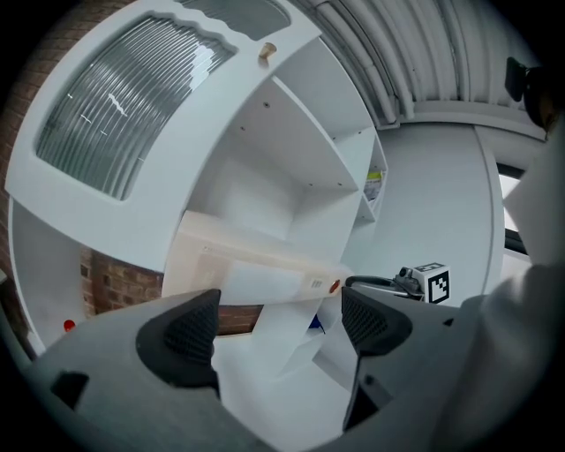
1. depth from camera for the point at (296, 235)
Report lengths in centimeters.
about 52.8 centimeters
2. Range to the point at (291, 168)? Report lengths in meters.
about 0.438 meters
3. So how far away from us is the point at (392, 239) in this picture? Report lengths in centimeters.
about 75.6 centimeters
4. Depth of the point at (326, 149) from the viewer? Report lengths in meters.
about 0.284 meters
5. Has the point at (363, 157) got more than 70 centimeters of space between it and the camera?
no
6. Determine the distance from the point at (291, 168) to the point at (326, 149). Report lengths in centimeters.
about 17.1 centimeters
